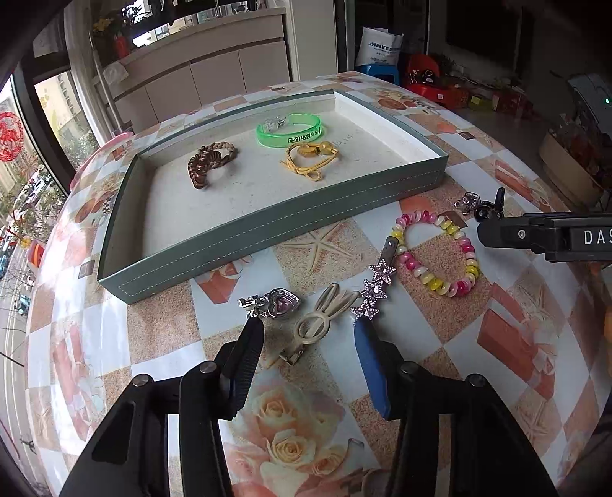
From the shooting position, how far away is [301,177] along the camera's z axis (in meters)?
0.197

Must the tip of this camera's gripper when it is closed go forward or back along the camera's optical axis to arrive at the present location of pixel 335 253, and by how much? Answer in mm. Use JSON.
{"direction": "forward", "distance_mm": 25}

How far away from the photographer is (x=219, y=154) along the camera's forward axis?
0.711 ft

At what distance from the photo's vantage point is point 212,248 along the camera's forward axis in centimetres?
13.8

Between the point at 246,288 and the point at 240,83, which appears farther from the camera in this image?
the point at 240,83

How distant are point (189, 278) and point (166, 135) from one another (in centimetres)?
34.2

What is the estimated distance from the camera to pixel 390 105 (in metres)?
0.307

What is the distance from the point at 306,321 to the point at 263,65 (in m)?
1.531

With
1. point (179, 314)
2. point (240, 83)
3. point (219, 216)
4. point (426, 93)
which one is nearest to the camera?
point (179, 314)

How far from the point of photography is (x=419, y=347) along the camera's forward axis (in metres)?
0.116

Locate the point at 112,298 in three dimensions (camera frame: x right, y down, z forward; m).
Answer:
(-0.165, 0.031, 0.146)

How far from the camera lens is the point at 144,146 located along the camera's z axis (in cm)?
31.3

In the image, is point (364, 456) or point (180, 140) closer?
point (364, 456)

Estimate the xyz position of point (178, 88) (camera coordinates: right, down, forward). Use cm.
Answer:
(-75.5, -100.4, 93.4)

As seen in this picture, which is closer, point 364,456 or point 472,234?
point 364,456

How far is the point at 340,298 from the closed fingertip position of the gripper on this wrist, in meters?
0.024

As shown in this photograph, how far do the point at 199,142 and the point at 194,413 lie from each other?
30.1cm

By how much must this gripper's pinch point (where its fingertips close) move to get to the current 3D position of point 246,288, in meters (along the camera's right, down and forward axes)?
(-0.039, -0.018, 0.015)

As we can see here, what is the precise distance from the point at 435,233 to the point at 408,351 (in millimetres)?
93

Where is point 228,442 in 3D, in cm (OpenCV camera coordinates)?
(-4.3, 9.6, 9.3)

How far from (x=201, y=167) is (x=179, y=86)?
1.336 m

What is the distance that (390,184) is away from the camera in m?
0.159

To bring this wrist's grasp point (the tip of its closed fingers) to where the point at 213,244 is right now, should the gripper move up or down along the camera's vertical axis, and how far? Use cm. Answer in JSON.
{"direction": "up", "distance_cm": 4.6}

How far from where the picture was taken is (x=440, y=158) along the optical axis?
0.157m

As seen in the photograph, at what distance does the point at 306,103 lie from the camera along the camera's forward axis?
27.1 cm

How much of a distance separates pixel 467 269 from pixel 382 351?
9.8cm

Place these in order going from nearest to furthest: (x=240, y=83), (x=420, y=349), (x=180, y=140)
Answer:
(x=420, y=349) → (x=180, y=140) → (x=240, y=83)
